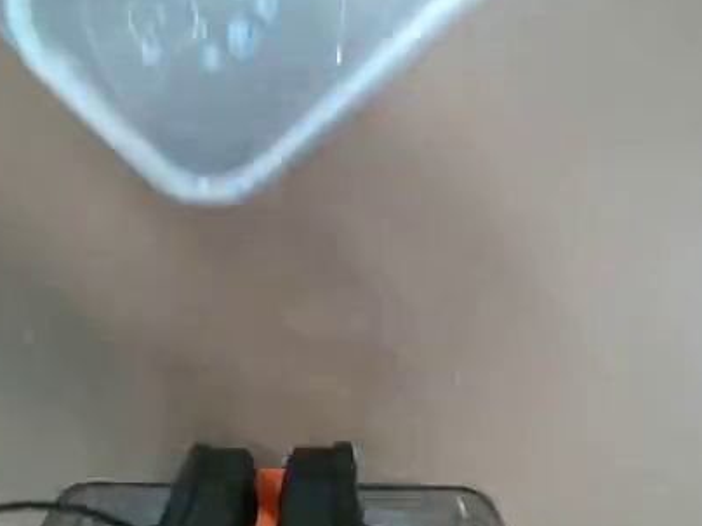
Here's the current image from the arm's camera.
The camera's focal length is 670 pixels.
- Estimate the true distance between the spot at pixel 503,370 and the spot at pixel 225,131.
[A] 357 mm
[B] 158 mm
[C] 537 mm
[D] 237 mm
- B
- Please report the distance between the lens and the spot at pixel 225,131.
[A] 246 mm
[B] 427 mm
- A
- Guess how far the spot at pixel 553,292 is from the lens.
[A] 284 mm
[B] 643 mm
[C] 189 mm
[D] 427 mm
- A
